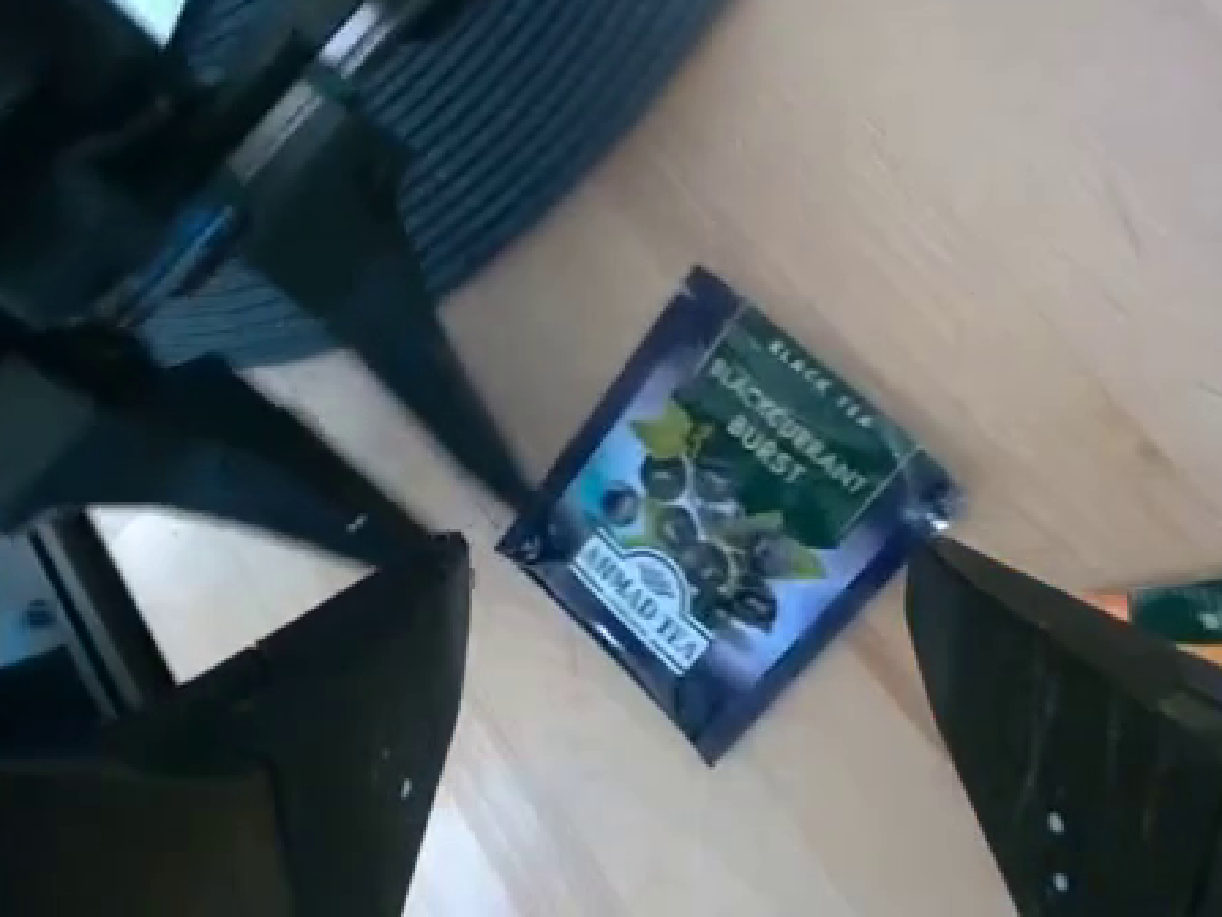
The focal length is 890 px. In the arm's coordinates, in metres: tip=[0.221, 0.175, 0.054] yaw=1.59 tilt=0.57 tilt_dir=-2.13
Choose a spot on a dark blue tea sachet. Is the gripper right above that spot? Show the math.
Dark blue tea sachet: pixel (726, 503)
Going straight down, the gripper lands at: (818, 515)
Offset right in the image ≈ -0.016 m
Offset up in the image ≈ 0.000 m
Image right, in the arm's axes = (cos(yaw), sin(yaw)) = (cos(1.59), sin(1.59)) = (-0.019, 1.000)
Image up, in the arm's axes = (-sin(yaw), cos(yaw)) = (-1.000, -0.019)
Move = offset right × image right + offset up × image up = -0.016 × (-0.019, 1.000) + 0.000 × (-1.000, -0.019) = (0.000, -0.016) m
Goal = tip + move = (0.221, 0.175) + (0.000, -0.016) = (0.221, 0.159) m
Distance to move = √(0.000² + (-0.016)²) = 0.016 m
Lined up (within 0.02 m)? 0.016 < 0.02, so yes
